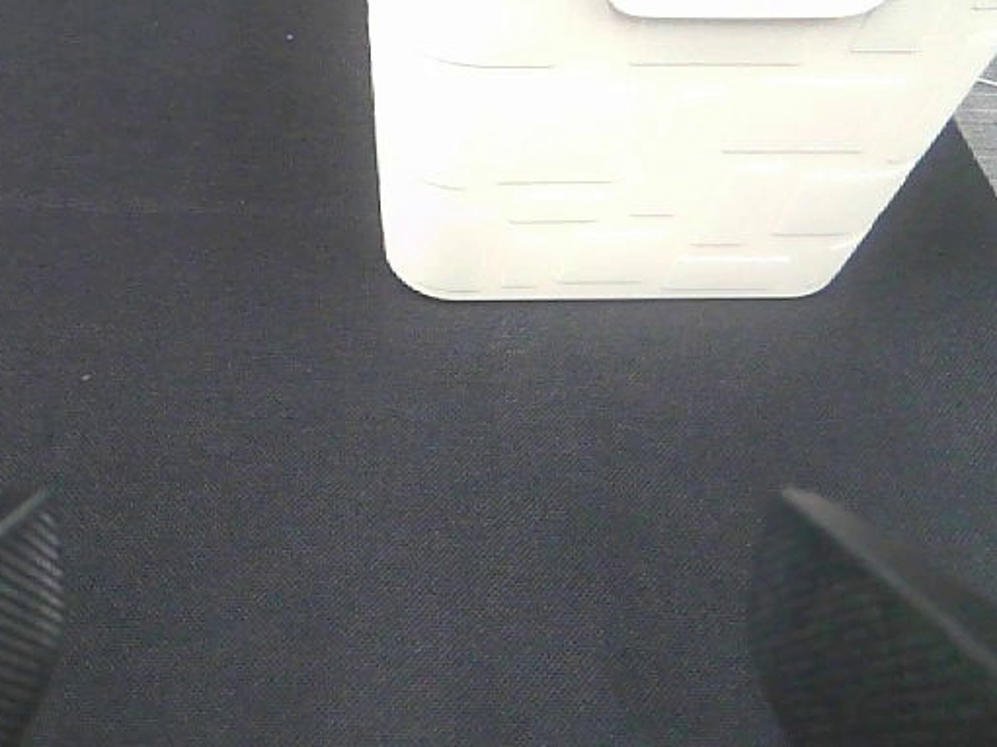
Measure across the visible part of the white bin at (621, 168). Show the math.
Actual size ≈ 21.4 cm
Opposite edges: (373, 86), (970, 86)
Size in pixels = 970 − 373 = 597 px
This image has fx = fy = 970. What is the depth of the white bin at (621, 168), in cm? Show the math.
Depth = focal length × actual size / size in pixels = 970 × 21.4 / 597 = 34.8 cm
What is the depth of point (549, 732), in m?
0.338
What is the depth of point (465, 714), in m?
0.340
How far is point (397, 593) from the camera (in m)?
0.366
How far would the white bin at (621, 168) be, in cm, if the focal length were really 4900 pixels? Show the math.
Depth = focal length × actual size / size in pixels = 4900 × 21.4 / 597 = 175.6 cm
